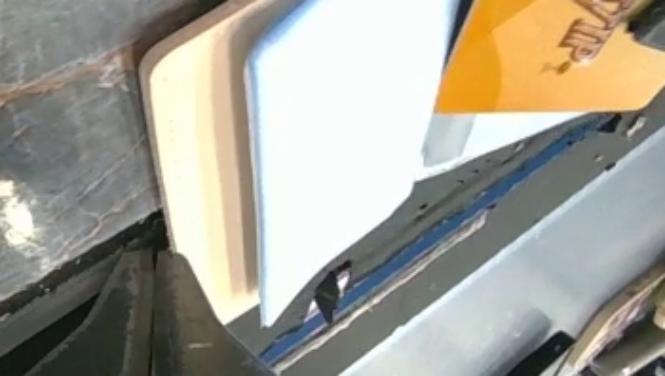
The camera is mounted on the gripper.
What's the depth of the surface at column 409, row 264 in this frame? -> Close to 28.9 cm.
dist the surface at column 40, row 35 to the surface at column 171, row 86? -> The distance is about 2.8 cm.
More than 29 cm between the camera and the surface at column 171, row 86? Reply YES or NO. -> NO.
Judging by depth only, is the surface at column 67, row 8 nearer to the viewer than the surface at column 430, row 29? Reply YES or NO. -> YES.
